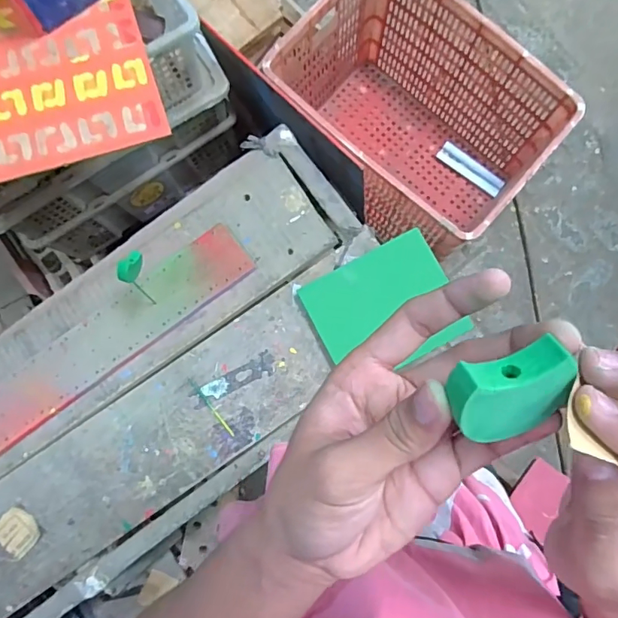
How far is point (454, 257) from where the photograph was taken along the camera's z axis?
1413mm

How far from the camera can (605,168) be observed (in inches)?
56.47

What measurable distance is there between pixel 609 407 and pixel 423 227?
39.58 inches

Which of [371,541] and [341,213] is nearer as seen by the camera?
[371,541]

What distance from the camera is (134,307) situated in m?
0.742

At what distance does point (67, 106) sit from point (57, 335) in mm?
331

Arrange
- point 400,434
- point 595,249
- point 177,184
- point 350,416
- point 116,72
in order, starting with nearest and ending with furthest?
point 400,434 → point 350,416 → point 116,72 → point 177,184 → point 595,249

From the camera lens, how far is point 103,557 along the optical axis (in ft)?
2.400

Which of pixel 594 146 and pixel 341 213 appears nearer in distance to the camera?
pixel 341 213

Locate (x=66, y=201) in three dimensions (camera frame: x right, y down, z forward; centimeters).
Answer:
(-44.1, -19.4, 91.5)

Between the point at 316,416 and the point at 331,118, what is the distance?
1.380 meters

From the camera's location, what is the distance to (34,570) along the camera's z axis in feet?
2.356

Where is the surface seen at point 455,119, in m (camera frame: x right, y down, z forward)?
(0.436, -0.555, 1.416)

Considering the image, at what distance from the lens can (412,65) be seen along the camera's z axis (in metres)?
1.379

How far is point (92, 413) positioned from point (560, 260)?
50.64 inches

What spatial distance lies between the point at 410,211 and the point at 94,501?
857 millimetres

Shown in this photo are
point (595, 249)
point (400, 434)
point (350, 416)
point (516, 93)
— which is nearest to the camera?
point (400, 434)

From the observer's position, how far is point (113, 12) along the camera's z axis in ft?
2.340

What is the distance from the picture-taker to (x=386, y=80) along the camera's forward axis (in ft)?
4.860

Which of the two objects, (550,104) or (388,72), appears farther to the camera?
(388,72)

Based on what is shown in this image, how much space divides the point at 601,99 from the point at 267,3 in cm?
104.2

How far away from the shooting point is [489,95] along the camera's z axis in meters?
1.266

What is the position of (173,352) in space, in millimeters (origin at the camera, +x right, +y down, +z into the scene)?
(-206, 68, 746)
